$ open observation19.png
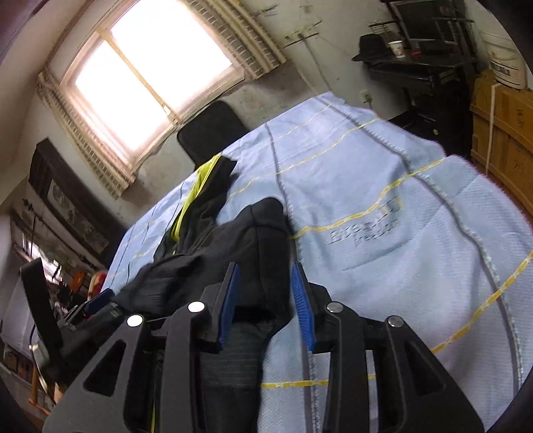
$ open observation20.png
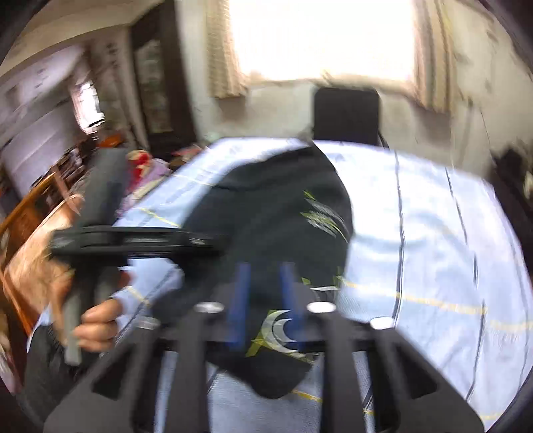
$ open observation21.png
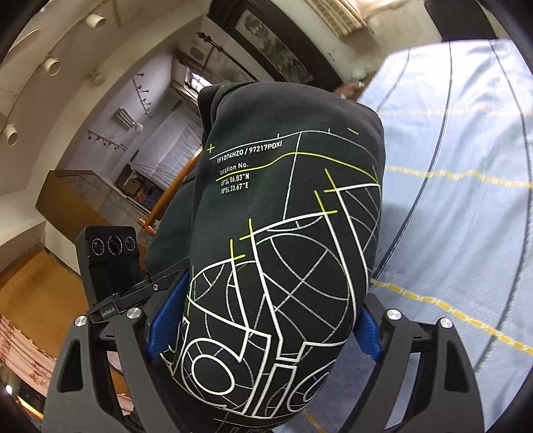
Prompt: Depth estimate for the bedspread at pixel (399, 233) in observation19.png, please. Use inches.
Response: 5.9in

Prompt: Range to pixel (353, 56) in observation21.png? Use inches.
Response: 43.0in

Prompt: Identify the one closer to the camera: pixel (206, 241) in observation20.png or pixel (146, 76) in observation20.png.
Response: pixel (206, 241) in observation20.png

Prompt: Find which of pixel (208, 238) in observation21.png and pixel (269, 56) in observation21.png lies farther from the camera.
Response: pixel (269, 56) in observation21.png

